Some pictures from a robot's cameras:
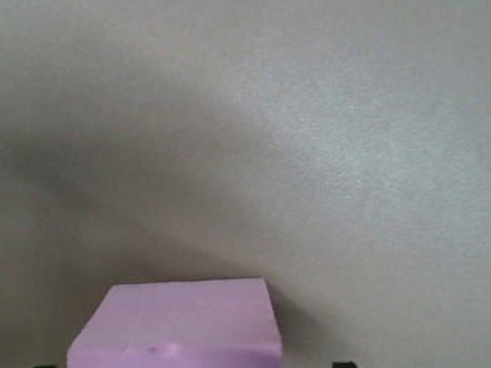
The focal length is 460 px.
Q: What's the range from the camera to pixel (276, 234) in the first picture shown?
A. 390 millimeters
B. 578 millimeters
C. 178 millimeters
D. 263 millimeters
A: C. 178 millimeters
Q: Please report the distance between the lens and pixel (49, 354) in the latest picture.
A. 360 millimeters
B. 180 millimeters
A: B. 180 millimeters
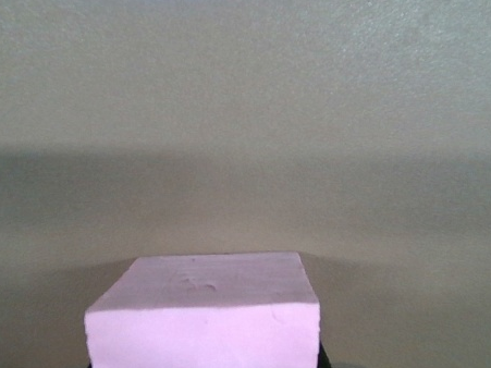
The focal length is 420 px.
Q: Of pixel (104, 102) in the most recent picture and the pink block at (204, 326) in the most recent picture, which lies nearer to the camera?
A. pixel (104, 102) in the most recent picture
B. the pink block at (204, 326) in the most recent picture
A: B. the pink block at (204, 326) in the most recent picture
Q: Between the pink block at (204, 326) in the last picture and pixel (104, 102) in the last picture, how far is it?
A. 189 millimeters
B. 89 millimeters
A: B. 89 millimeters
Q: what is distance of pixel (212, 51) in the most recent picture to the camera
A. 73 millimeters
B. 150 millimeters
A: B. 150 millimeters
